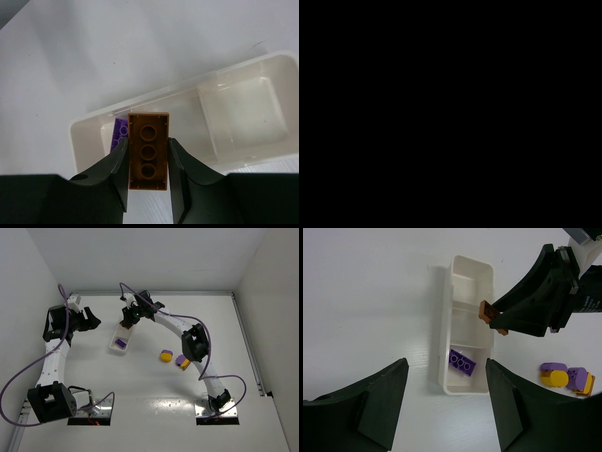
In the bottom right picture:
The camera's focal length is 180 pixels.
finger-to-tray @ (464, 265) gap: 30.0 cm.
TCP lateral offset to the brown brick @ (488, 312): 6.2 cm to the right.
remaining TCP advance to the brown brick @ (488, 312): 13.6 cm.
